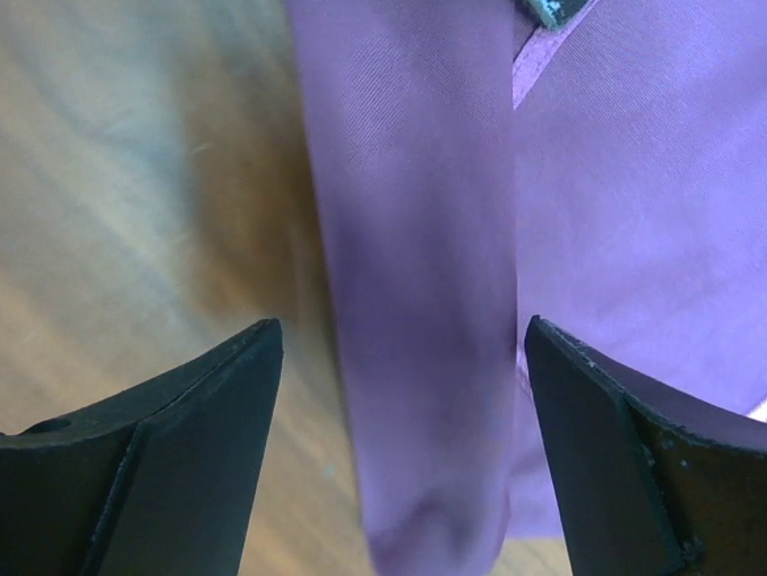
Figure out the distance from the fingertips to the cloth at (635, 210). A rough figure will do. ~87 millimeters
